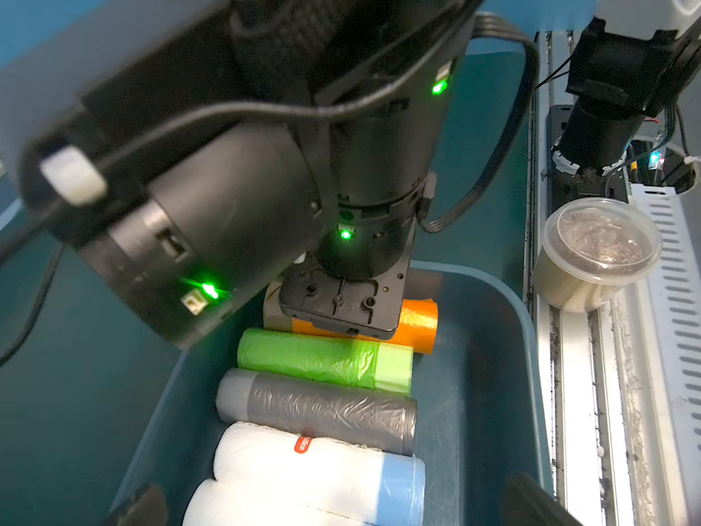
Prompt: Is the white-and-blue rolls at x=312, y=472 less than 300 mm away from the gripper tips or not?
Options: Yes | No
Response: Yes

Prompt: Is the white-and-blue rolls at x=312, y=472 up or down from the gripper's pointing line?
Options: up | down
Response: down

